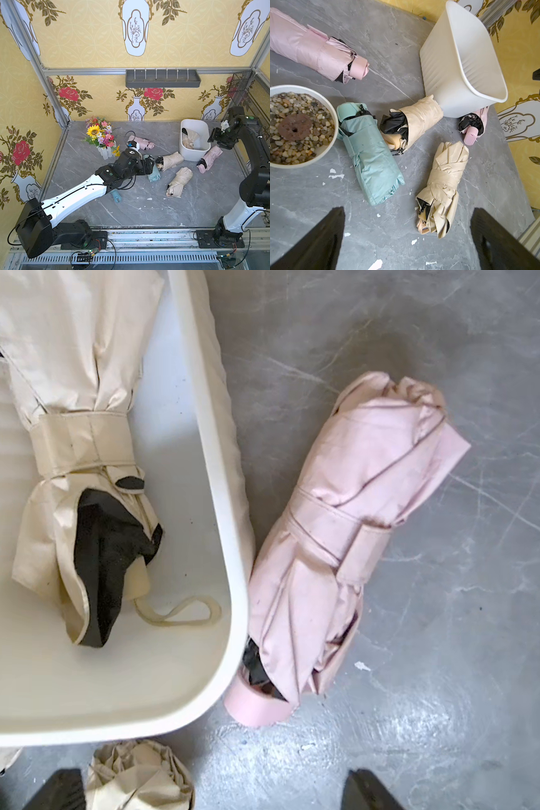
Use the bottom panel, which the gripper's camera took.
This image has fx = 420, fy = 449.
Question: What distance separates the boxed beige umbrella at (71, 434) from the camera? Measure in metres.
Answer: 0.219m

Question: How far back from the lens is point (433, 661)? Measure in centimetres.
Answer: 28.5cm

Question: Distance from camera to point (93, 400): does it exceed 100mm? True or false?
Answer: true

